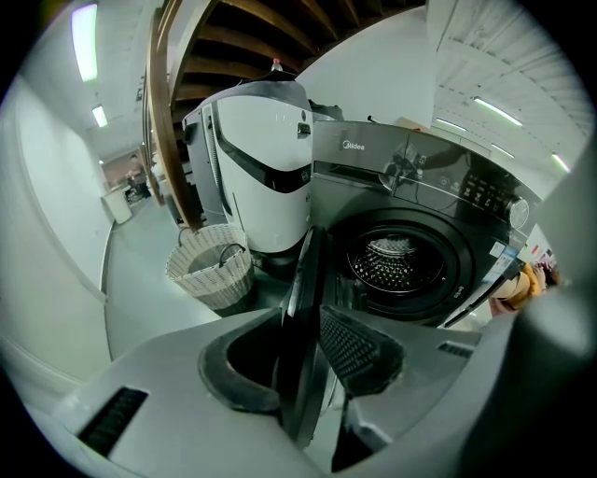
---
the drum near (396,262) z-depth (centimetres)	71.1
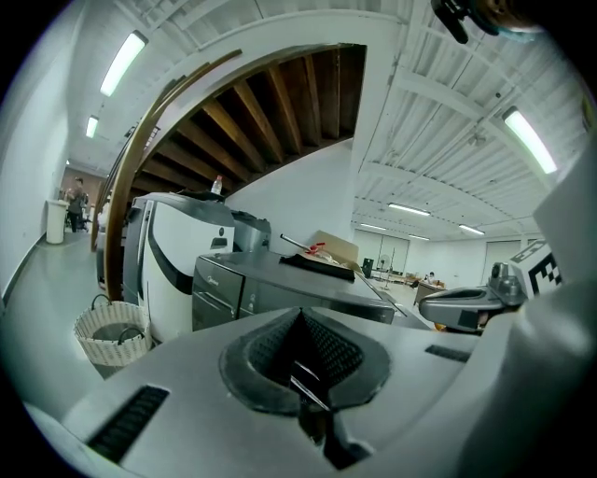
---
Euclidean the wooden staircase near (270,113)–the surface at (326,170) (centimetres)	96.8
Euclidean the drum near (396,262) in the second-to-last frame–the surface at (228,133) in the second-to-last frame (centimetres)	105.6
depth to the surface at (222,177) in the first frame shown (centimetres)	58.6
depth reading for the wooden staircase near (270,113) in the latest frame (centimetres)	106.4
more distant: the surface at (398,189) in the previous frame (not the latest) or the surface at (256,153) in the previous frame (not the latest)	surface at (256,153) in the previous frame (not the latest)
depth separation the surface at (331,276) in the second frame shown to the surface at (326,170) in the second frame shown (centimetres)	120.7
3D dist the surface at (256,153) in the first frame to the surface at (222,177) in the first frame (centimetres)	21.4
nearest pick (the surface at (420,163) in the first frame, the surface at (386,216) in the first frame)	surface at (420,163) in the first frame
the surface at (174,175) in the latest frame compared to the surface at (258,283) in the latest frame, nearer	surface at (258,283) in the latest frame
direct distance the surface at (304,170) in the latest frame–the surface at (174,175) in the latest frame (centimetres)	155.6
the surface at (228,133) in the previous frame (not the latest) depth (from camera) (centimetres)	46.1
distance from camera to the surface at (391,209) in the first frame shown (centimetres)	27.1
